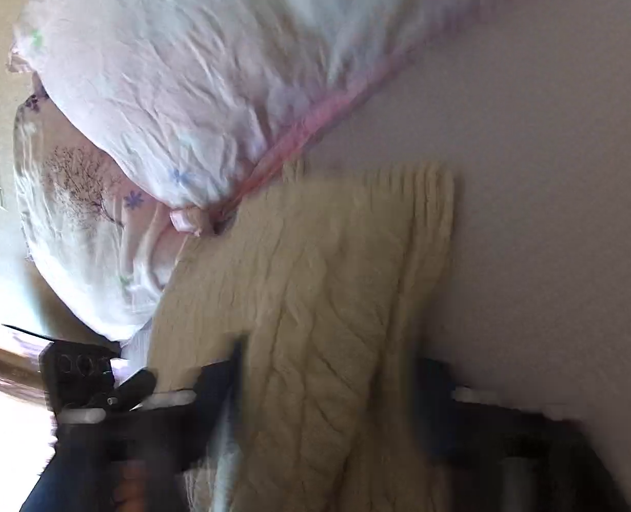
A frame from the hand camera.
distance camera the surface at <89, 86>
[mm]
161 mm, roughly.
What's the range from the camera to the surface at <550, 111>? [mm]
I'd estimate 92 mm.
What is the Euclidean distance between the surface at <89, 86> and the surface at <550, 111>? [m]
The distance is about 0.276 m.
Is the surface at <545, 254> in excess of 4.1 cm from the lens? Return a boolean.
True
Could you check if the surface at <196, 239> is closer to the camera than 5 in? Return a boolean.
False
